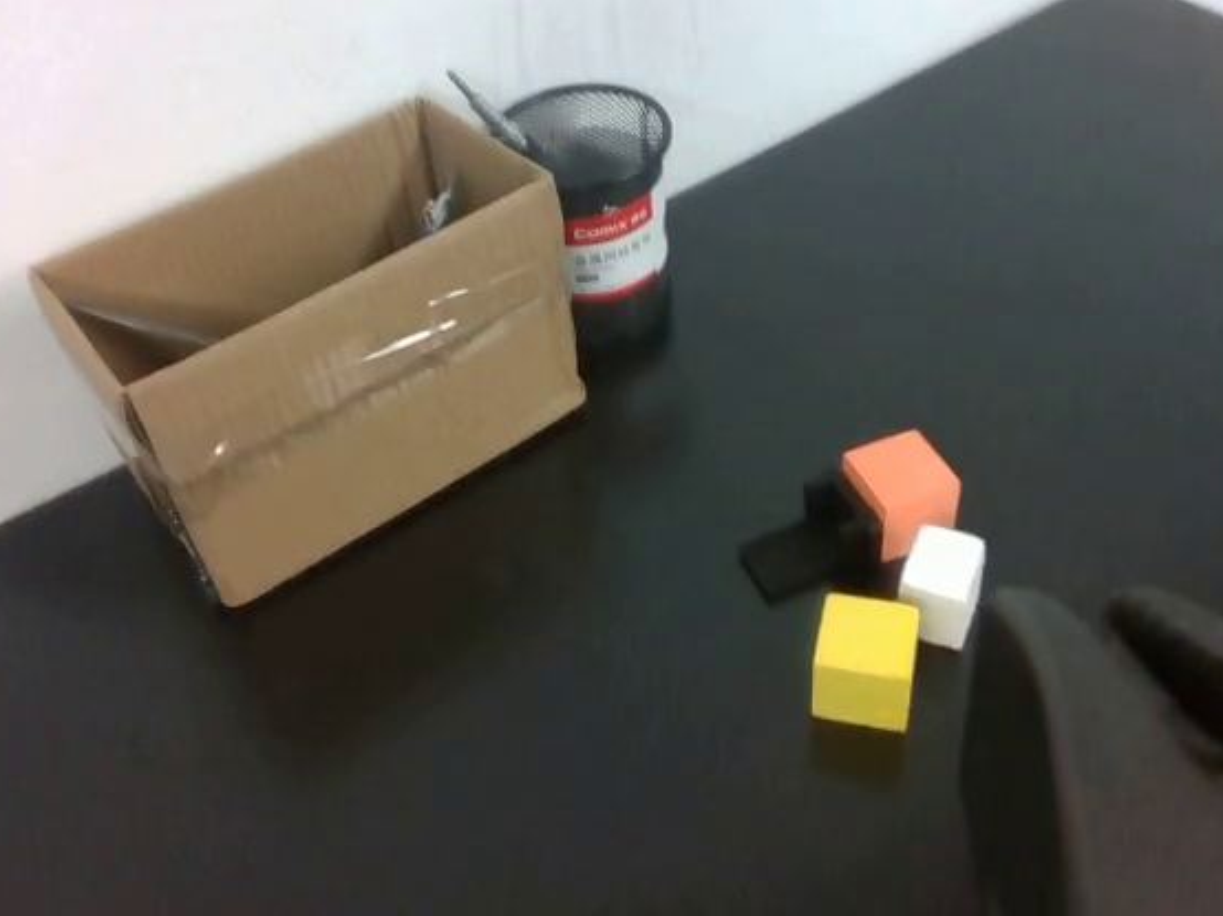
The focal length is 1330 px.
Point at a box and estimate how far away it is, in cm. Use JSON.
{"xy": [310, 374], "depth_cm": 58.5}
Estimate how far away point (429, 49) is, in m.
0.703
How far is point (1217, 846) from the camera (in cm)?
7.2
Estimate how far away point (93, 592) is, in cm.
66.1
